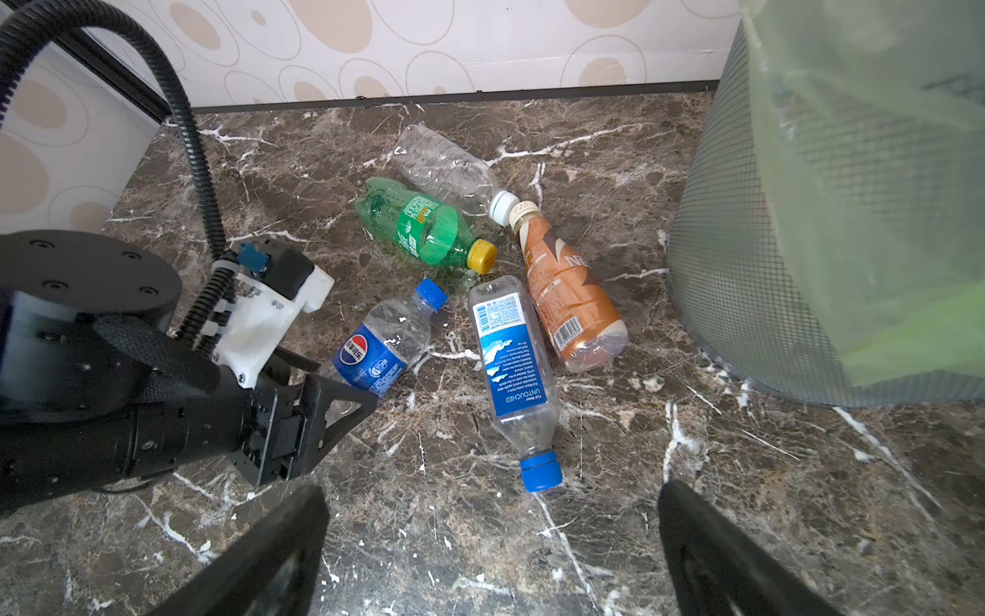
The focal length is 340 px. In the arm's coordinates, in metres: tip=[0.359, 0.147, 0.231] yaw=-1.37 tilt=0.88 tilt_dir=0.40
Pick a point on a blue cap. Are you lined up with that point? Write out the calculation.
Blue cap: at (542, 469)
Spot straight below the gripper: (543, 474)
Offset right in the picture ≈ -0.001 m
Offset up in the picture ≈ 0.003 m
Picture right, in the arm's axes = (cos(yaw), sin(yaw)) = (cos(-1.37), sin(-1.37)) = (0.199, -0.980)
Picture up, in the arm's axes = (-sin(yaw), cos(yaw)) = (0.980, 0.199)
Move = offset right · picture right + offset up · picture up = -0.001 · (0.199, -0.980) + 0.003 · (0.980, 0.199) = (0.003, 0.002) m
Target = tip + move = (0.359, 0.147) + (0.003, 0.002) = (0.362, 0.149) m
Distance to move = √(0.003² + 0.002²) = 0.004 m
Lined up (within 0.02 m)? 0.004 < 0.02, so yes
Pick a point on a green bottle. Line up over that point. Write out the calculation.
Green bottle: at (401, 214)
Spot straight below the gripper: (543, 474)
Offset right in the picture ≈ -0.122 m
Offset up in the picture ≈ 0.218 m
Picture right, in the arm's axes = (cos(yaw), sin(yaw)) = (cos(-1.37), sin(-1.37)) = (0.199, -0.980)
Picture up, in the arm's axes = (-sin(yaw), cos(yaw)) = (0.980, 0.199)
Move = offset right · picture right + offset up · picture up = -0.122 · (0.199, -0.980) + 0.218 · (0.980, 0.199) = (0.189, 0.163) m
Target = tip + move = (0.359, 0.147) + (0.189, 0.163) = (0.548, 0.310) m
Distance to move = √(0.189² + 0.163²) = 0.250 m
Lined up before the move (within 0.02 m)? 0.250 ≥ 0.02, so no
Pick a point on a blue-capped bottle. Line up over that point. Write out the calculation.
Blue-capped bottle: at (521, 388)
Spot straight below the gripper: (543, 474)
Offset right in the picture ≈ -0.012 m
Offset up in the picture ≈ 0.057 m
Picture right, in the arm's axes = (cos(yaw), sin(yaw)) = (cos(-1.37), sin(-1.37)) = (0.199, -0.980)
Picture up, in the arm's axes = (-sin(yaw), cos(yaw)) = (0.980, 0.199)
Move = offset right · picture right + offset up · picture up = -0.012 · (0.199, -0.980) + 0.057 · (0.980, 0.199) = (0.053, 0.023) m
Target = tip + move = (0.359, 0.147) + (0.053, 0.023) = (0.412, 0.170) m
Distance to move = √(0.053² + 0.023²) = 0.058 m
Lined up before the move (within 0.02 m)? 0.058 ≥ 0.02, so no
